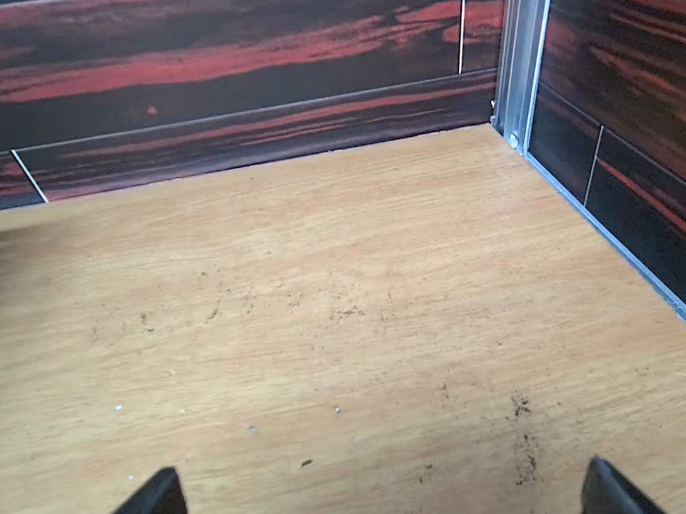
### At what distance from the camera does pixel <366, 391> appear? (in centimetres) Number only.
23.0

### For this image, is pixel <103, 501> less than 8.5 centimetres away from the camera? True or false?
False

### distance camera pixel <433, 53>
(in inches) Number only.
17.8

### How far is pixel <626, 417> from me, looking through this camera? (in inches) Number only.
8.0

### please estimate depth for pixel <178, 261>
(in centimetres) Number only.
33.5

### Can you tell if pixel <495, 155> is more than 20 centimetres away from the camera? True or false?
True

